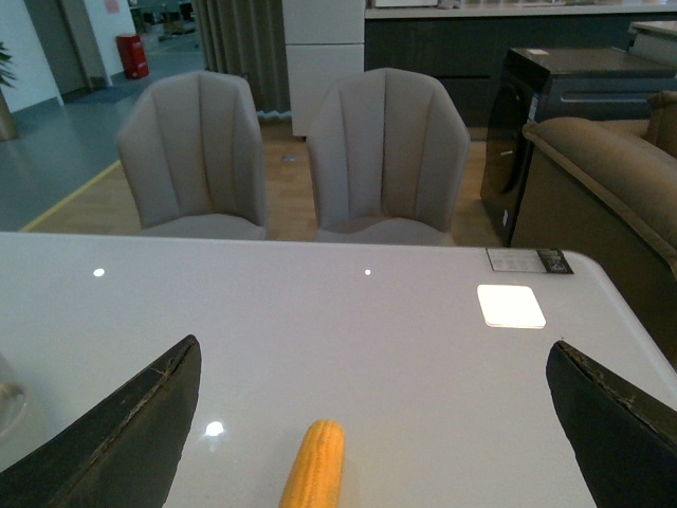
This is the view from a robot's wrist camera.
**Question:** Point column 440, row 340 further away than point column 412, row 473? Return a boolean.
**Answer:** true

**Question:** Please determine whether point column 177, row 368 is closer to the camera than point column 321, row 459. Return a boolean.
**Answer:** true

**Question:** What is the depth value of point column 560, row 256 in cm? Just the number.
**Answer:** 76.6

